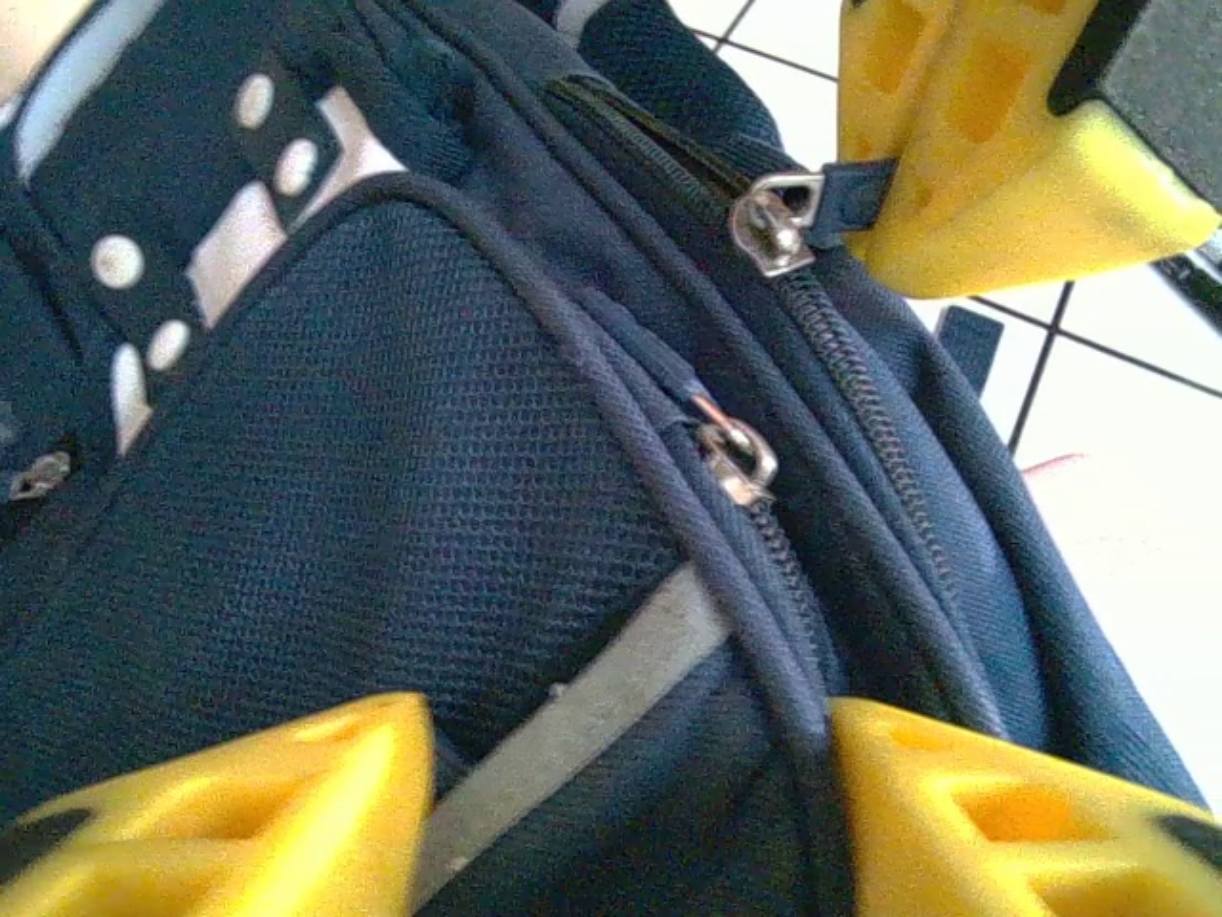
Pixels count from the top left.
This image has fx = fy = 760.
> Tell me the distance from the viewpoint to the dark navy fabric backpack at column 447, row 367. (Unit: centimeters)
About 11.4 centimeters
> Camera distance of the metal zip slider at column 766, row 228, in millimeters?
About 105 millimeters
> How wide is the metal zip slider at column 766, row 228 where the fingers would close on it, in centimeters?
About 1.1 centimeters
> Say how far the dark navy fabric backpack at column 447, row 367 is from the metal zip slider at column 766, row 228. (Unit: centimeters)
About 5.0 centimeters
